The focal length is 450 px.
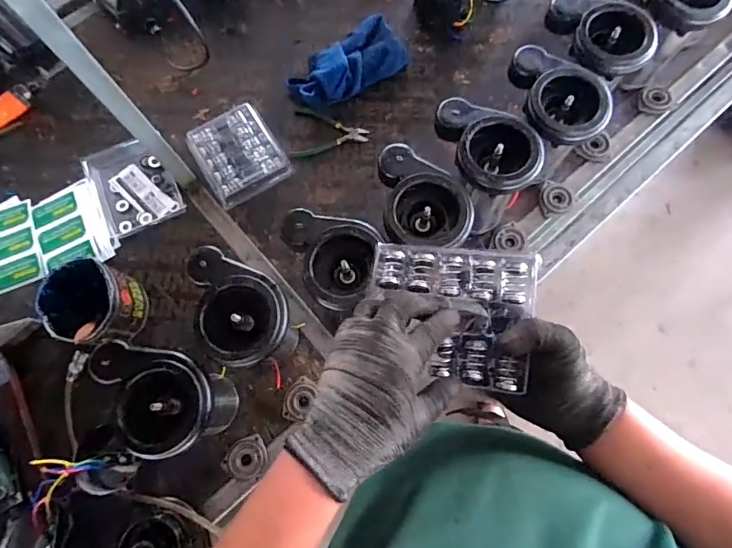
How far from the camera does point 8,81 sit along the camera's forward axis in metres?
0.942

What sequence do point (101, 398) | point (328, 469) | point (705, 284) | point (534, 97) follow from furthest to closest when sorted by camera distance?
point (705, 284) > point (101, 398) > point (534, 97) > point (328, 469)

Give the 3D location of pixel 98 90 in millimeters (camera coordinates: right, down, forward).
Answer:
(-337, -231, 562)

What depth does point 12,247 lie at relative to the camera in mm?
808

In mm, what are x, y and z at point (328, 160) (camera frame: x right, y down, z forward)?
(-71, -214, 843)

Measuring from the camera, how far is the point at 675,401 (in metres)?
1.514

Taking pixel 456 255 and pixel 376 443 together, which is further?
pixel 456 255

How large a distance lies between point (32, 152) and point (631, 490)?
107.6 centimetres

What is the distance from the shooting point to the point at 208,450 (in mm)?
697

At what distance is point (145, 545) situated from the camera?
0.602 metres

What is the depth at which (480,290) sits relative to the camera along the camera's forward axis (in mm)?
431

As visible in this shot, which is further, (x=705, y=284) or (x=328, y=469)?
(x=705, y=284)

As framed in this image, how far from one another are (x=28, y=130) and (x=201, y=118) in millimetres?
332

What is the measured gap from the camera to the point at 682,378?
4.996ft

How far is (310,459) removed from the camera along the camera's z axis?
1.105ft

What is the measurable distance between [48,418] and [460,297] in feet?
2.348

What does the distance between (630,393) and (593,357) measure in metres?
0.170

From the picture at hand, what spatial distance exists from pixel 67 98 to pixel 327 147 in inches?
20.70

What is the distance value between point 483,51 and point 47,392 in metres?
1.010

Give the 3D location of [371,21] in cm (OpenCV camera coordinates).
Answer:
(1.1, -50.0, 88.4)

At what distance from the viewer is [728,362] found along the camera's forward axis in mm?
1502

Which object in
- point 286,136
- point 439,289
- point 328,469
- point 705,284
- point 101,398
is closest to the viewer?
point 328,469
